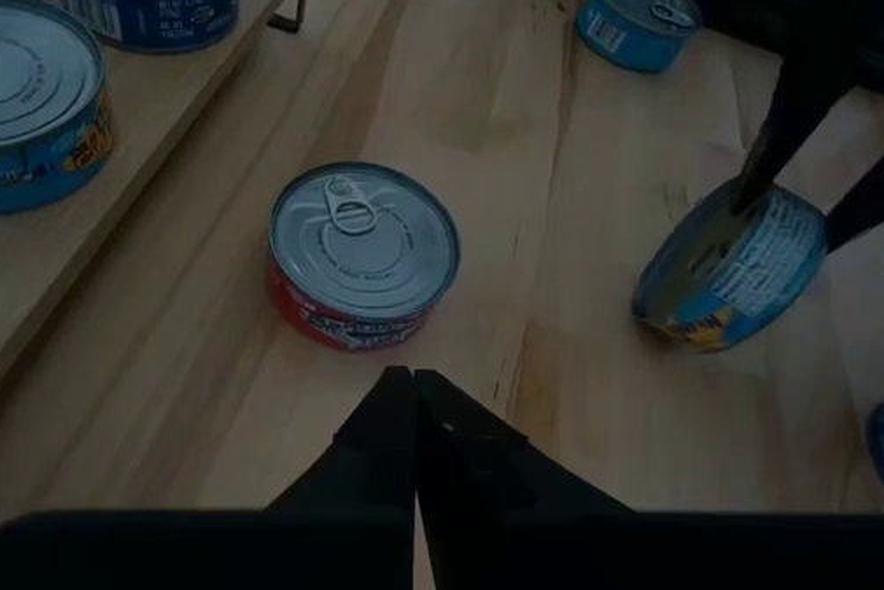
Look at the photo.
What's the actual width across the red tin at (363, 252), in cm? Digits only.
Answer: 8.3
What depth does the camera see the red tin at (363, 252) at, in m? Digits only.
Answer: 0.247
